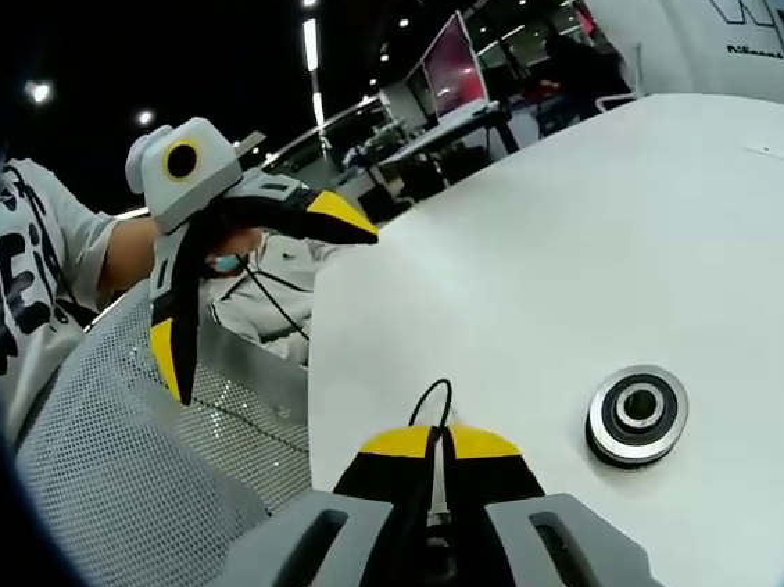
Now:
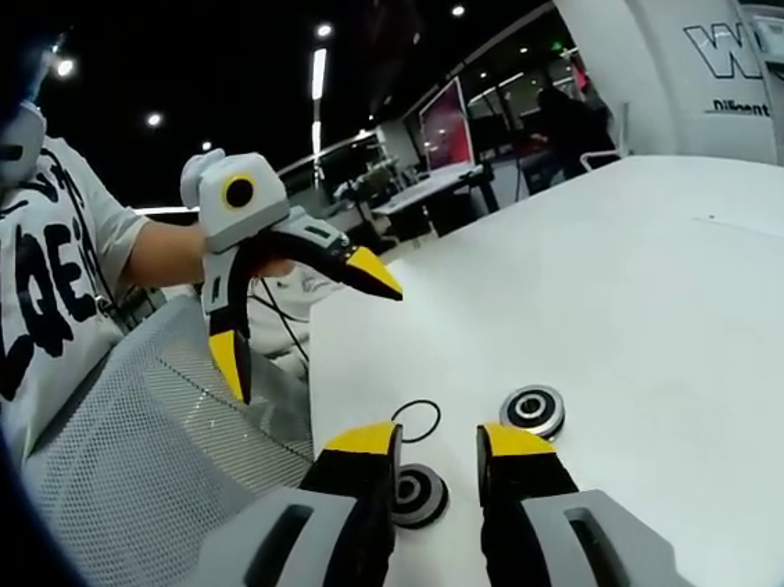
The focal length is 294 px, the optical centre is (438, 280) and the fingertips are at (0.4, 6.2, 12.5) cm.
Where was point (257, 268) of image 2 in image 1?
[218, 243]
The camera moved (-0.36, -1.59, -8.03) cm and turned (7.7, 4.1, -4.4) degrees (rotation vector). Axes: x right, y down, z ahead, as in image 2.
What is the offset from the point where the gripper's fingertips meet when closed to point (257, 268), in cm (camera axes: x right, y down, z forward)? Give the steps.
Same point in image 1: (218, 243)
Lens distortion: too large to triangulate
Depth: about 22.6 cm
Right of the camera: about -16.1 cm
Down from the camera: about -1.0 cm
From the fingertips = (right, down, depth) - fingertips = (-16.1, -1.0, 22.6) - (0.4, 6.2, 12.5) = (-16.5, -7.2, 10.1) cm
Between the fingers? no
